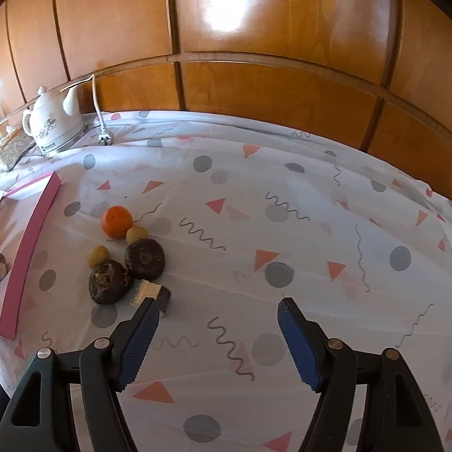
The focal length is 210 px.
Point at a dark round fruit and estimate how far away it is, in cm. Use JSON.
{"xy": [144, 256], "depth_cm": 20.4}
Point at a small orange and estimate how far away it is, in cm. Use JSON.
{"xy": [117, 220], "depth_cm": 22.4}
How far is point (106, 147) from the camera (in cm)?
32.5
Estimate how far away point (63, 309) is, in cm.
18.7
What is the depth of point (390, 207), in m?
0.243
